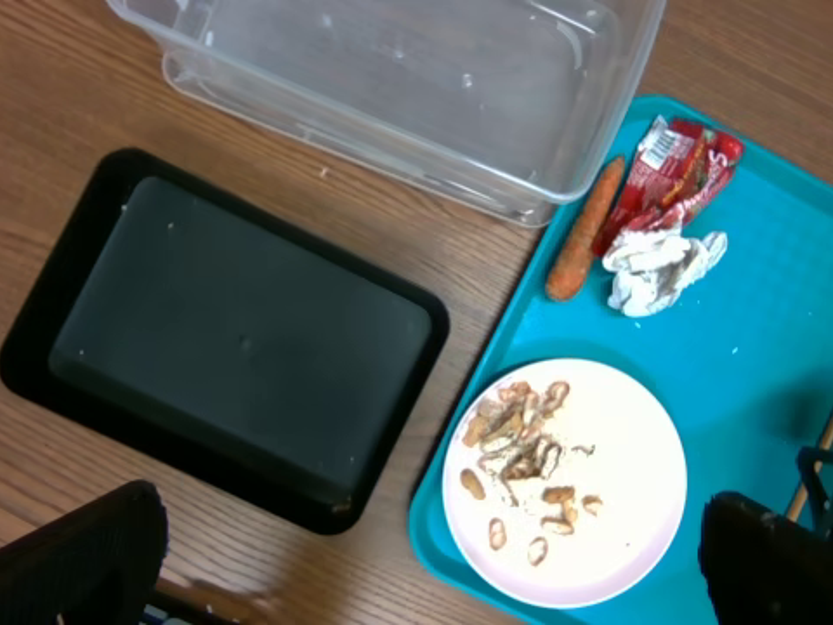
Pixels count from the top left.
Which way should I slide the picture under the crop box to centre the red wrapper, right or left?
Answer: Left
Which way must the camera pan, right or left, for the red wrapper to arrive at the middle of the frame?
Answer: Right
